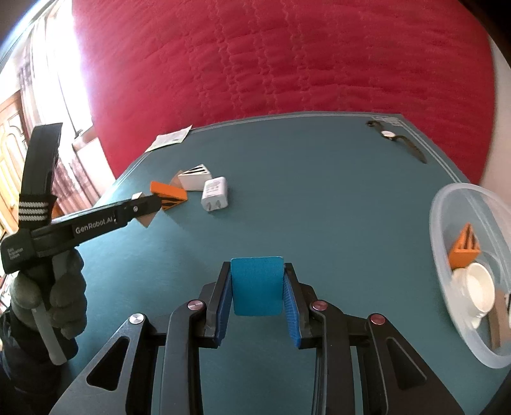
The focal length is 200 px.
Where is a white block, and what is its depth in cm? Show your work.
Pixel: (213, 199)
Opposite edges: (202, 194), (227, 193)
Size in the image = sqrt((227 - 202)^2 + (194 - 193)^2) = 25 px
True size: about 3.1 cm
Depth = focal length * true size / size in the image = 200 * 3.1 / 25 = 24.8 cm
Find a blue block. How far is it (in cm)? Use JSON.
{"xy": [258, 278], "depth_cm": 10.9}
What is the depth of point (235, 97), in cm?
49.3
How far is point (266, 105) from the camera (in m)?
0.493
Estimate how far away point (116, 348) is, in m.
0.047
